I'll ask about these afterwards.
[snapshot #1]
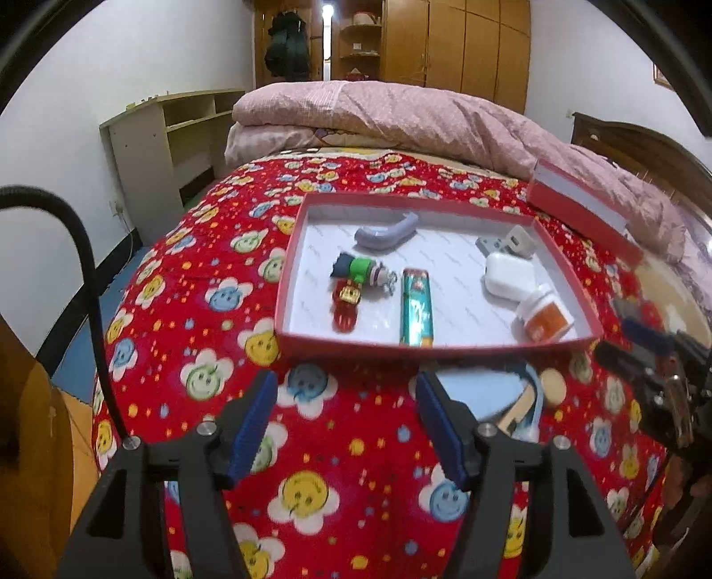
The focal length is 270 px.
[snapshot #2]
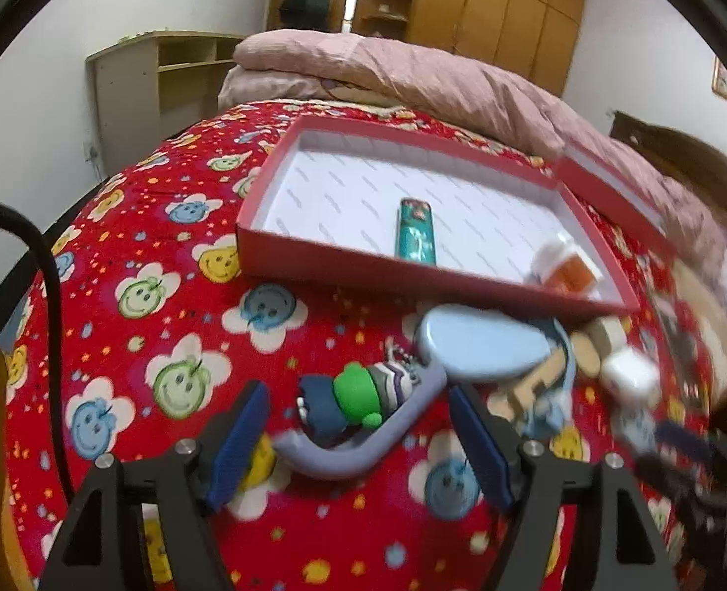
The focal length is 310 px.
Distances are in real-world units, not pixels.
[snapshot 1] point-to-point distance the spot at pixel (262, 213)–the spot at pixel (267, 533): 12.3 inches.
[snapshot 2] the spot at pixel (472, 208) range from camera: 9.3 inches.
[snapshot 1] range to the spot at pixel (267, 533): 4.3 inches.
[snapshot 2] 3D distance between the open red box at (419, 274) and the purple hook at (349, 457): 3.4 inches.
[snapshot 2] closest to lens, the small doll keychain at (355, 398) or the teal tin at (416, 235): The small doll keychain.
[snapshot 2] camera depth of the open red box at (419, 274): 5.6 inches.
